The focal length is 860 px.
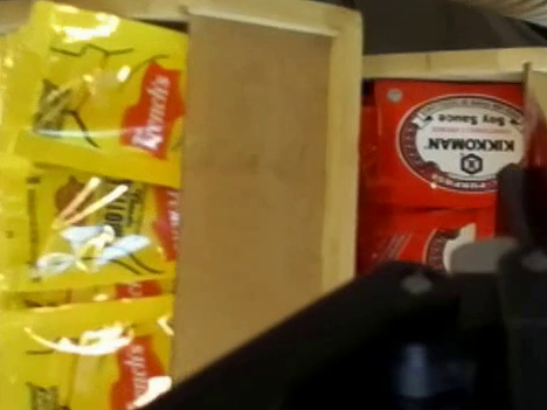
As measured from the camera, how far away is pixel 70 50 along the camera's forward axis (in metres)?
0.215

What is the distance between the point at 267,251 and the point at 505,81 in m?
0.131

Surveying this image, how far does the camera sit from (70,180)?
22.6 cm

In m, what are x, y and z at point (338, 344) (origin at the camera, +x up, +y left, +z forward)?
(-0.017, -0.008, 0.107)

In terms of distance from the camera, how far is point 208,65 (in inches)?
8.26

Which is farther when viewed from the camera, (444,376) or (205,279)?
(205,279)

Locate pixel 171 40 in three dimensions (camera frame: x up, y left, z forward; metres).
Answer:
(0.041, 0.025, 0.216)

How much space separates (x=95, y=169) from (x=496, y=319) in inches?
5.05

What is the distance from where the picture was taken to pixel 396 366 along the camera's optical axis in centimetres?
11.6

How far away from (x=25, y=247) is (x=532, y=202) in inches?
5.37

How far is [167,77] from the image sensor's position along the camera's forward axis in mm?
217

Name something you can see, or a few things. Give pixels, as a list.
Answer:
- red sachet (542, 158)

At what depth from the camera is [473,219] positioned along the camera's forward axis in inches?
11.95

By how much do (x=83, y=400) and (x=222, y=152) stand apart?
7.4cm

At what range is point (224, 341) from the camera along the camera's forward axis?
21.3 cm

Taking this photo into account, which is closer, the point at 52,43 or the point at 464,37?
the point at 52,43

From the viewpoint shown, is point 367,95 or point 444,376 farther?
point 367,95

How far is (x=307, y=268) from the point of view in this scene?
22.6cm
